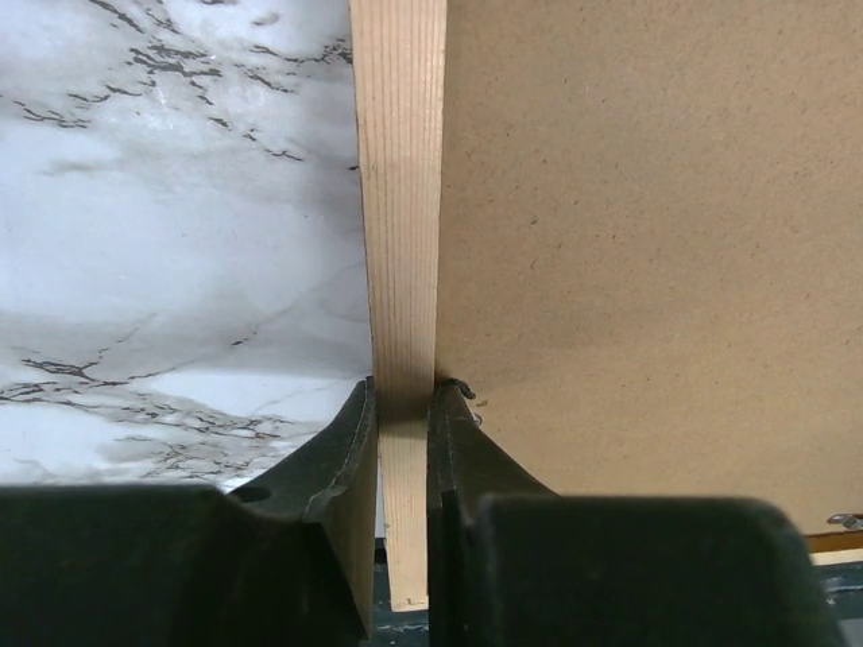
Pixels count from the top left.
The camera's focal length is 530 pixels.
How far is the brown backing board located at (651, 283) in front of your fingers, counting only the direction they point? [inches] 0.7in
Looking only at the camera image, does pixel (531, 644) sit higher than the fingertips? no
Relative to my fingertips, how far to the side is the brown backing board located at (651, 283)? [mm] 64mm right
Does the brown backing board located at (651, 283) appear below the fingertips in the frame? no
